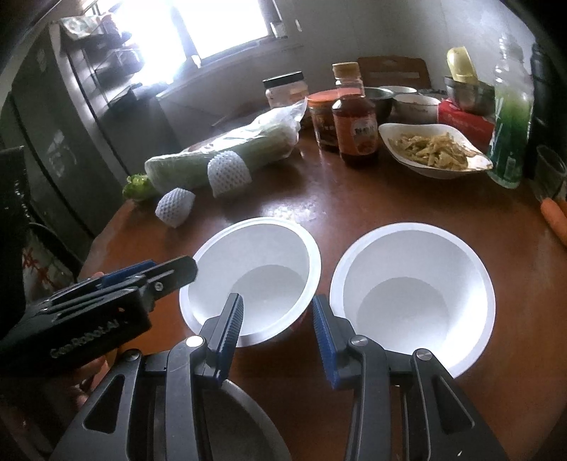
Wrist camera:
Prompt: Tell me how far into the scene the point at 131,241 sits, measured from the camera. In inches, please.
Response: 13.7 in

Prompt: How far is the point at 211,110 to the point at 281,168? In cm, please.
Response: 109.2 cm

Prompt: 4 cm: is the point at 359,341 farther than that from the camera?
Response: yes

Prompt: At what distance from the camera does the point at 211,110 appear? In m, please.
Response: 1.099 m

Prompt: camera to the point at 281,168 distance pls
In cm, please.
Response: 34.5 cm

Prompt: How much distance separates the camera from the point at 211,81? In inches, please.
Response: 38.3 in

